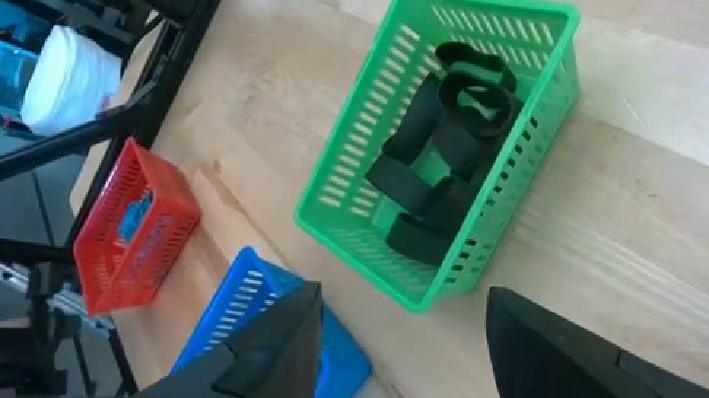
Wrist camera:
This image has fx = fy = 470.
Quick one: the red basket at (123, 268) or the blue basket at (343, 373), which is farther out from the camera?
red basket
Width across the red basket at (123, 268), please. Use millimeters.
164
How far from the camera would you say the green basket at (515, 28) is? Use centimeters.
23.4
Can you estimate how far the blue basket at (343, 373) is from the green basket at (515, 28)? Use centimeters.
20.5
